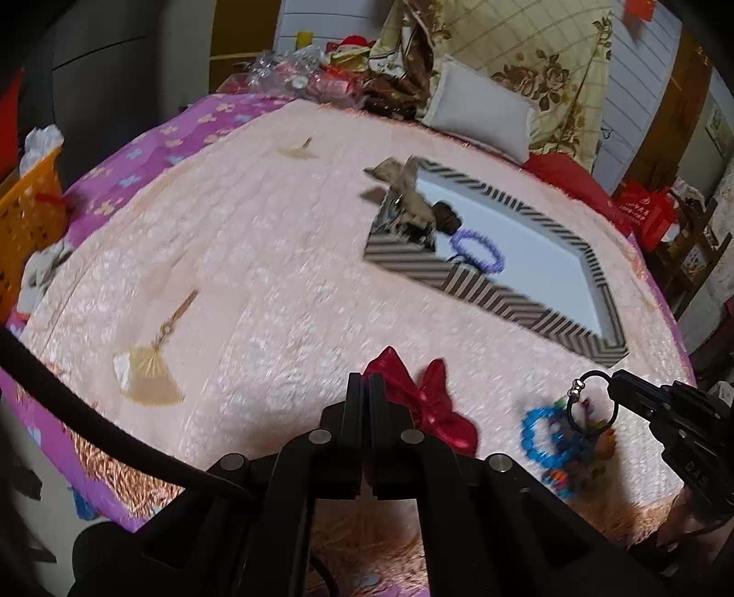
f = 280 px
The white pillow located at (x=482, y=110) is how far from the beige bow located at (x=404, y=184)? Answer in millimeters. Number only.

811

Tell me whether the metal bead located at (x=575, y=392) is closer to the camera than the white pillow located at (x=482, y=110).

yes

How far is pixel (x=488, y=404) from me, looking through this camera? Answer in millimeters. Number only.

199

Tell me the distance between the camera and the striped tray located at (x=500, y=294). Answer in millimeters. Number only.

235

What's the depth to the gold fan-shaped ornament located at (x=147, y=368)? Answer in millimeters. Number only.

155

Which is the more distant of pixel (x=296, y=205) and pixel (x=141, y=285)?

pixel (x=296, y=205)

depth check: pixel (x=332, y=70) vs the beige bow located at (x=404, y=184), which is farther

pixel (x=332, y=70)

